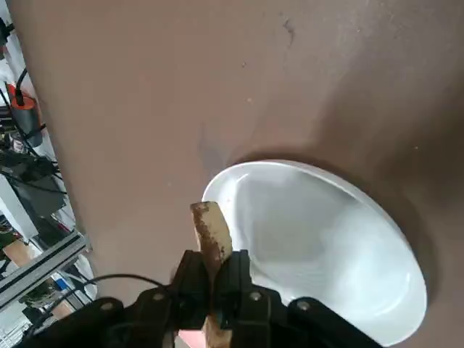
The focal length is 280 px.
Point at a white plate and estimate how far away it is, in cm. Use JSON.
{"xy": [321, 242], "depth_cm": 21.8}
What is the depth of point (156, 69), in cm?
23.0
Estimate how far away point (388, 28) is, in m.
0.128
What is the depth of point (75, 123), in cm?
37.5
